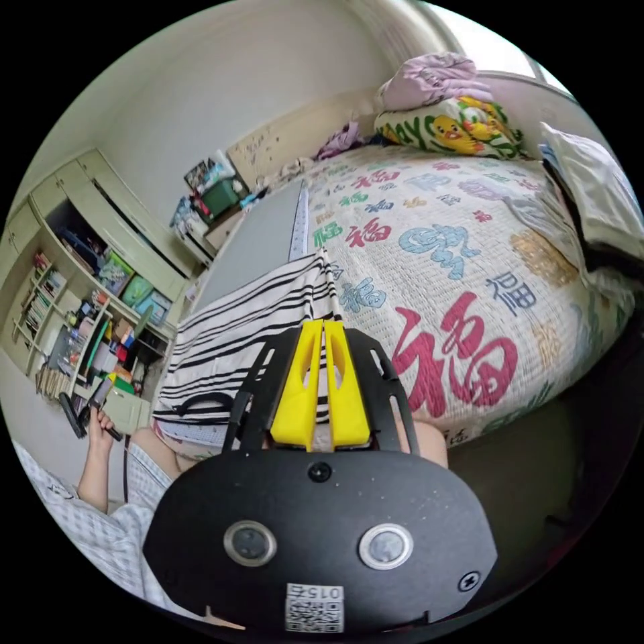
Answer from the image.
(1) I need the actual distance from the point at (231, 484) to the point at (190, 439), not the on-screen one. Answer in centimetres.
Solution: It's about 51 cm.
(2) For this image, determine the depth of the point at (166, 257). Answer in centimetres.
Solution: About 231 cm from the camera.
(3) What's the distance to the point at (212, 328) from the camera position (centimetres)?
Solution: Roughly 54 cm from the viewpoint.
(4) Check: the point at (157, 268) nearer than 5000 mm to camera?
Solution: yes
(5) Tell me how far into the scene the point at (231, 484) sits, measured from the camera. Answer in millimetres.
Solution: About 39 mm.
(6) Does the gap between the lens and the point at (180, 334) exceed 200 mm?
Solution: yes
